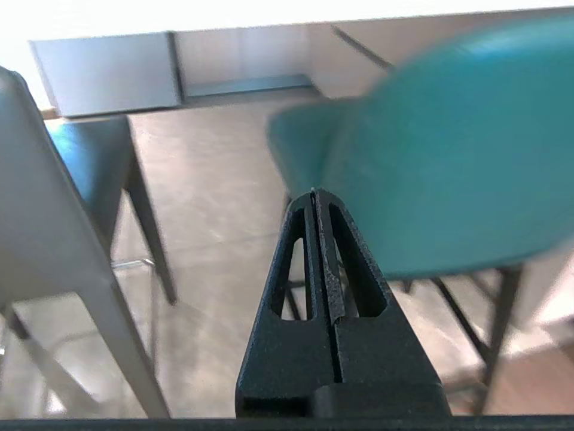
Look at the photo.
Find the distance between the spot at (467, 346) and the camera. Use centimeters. Roughly 102.3cm from the viewpoint.
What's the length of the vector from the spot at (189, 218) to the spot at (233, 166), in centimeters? Roughly 37.1cm.
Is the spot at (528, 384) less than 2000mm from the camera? yes
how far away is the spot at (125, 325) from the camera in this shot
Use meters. The spot at (125, 325) sits about 0.535m away.
